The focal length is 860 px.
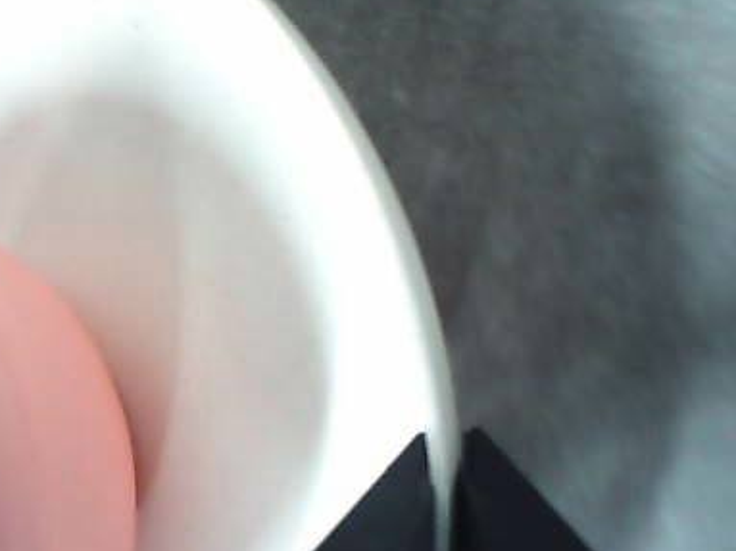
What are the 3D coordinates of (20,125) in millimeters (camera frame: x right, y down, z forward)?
(-71, -31, 185)

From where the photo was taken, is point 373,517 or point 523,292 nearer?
point 373,517

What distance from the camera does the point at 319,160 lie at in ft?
0.43

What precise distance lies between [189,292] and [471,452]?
2.63 inches

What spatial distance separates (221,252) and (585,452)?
7.1cm

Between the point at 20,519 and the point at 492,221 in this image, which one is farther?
the point at 492,221

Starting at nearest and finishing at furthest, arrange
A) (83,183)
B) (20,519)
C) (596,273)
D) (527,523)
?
(527,523) < (20,519) < (596,273) < (83,183)

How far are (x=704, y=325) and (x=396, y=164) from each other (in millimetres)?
66

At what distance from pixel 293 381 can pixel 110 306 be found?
0.05m

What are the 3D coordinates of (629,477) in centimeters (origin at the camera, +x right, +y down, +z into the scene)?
(4.4, 3.4, 14.3)

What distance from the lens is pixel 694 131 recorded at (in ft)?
0.45

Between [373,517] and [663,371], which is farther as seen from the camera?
[663,371]

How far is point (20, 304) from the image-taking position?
0.483 ft

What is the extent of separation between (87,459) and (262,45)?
0.07 metres

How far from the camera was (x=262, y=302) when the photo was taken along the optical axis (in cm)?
14.6

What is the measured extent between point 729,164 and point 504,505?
0.07 m

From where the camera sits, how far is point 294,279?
141 millimetres

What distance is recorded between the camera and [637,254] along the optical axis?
14.3 centimetres

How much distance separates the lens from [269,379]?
0.15m

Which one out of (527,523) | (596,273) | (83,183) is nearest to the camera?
(527,523)

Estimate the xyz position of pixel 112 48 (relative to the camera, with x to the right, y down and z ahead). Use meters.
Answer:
(-0.046, -0.041, 0.161)

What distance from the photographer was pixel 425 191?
16.6 cm

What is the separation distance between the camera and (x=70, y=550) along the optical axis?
131 mm
